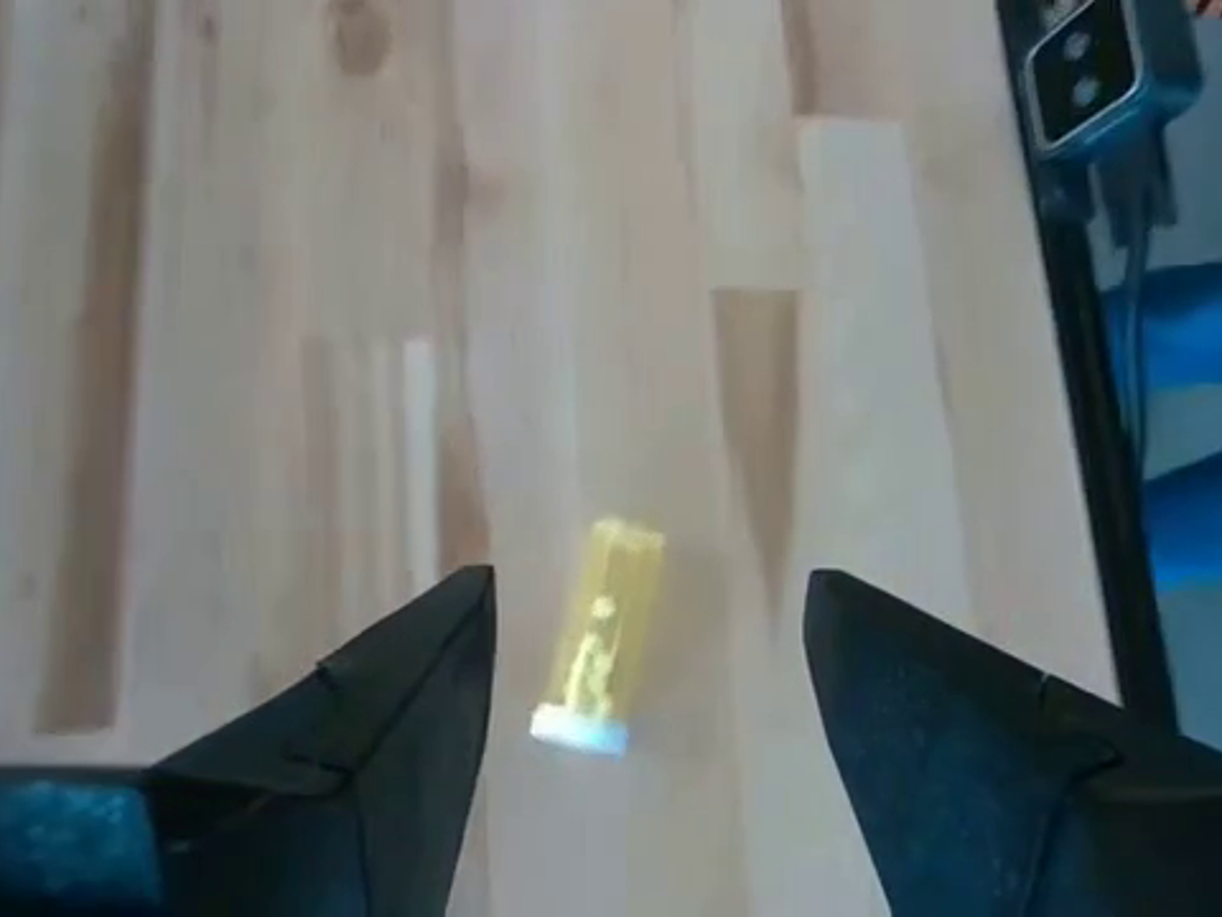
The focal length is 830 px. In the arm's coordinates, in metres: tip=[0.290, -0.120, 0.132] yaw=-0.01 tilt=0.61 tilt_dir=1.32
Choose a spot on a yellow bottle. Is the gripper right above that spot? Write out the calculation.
Yellow bottle: pixel (576, 722)
Going straight down, the gripper lands at: (546, 644)
Offset right in the image ≈ 0.009 m
Offset up in the image ≈ -0.023 m
Image right, in the arm's axes = (cos(yaw), sin(yaw)) = (cos(-0.01), sin(-0.01)) = (1.000, -0.010)
Image up, in the arm's axes = (-sin(yaw), cos(yaw)) = (0.010, 1.000)
Move = offset right × image right + offset up × image up = 0.009 × (1.000, -0.010) + (-0.023) × (0.010, 1.000) = (0.009, -0.023) m
New position = tip + move = (0.290, -0.120) + (0.009, -0.023) = (0.299, -0.143) m
Distance to move = √(0.009² + (-0.023)²) = 0.025 m
Lined up (within 0.02 m)? 0.025 ≥ 0.02, so no
